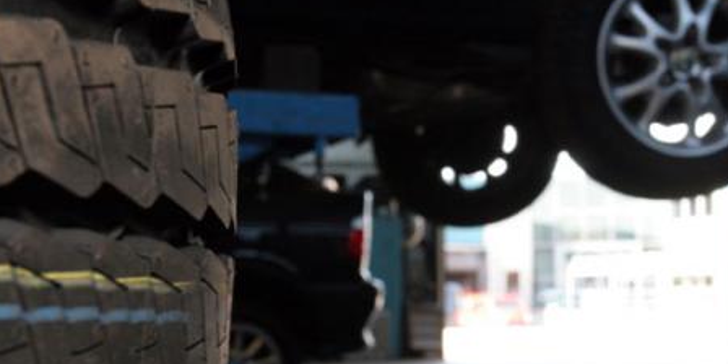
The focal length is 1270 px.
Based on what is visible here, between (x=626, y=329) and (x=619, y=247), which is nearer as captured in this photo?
(x=626, y=329)

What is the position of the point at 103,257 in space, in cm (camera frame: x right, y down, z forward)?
(-19, 5, 92)

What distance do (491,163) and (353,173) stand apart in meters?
8.44

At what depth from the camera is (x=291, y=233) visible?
5.50 meters

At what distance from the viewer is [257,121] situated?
4245 mm

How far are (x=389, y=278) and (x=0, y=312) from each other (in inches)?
468

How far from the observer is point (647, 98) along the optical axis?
3.37m

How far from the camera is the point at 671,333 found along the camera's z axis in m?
18.9

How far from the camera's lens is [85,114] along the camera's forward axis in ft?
2.97

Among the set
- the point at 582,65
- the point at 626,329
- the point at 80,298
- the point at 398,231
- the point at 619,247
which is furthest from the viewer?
the point at 619,247

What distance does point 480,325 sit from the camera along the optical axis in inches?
1063

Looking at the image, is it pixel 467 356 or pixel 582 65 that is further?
pixel 467 356

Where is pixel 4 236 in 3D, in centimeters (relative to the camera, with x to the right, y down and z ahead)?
(-23, 4, 84)

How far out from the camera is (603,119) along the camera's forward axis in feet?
10.6

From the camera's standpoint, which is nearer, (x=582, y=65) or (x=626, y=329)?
(x=582, y=65)

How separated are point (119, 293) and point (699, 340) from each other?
1638cm

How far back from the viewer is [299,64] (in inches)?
168

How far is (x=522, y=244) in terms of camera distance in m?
39.3

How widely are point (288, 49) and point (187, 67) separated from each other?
3.06 metres

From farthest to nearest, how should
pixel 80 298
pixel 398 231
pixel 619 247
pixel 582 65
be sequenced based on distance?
pixel 619 247 > pixel 398 231 > pixel 582 65 > pixel 80 298

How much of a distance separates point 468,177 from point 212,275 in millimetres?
3513

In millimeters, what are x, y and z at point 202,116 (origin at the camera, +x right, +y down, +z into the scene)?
(-139, -56, 1110)

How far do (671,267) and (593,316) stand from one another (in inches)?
106
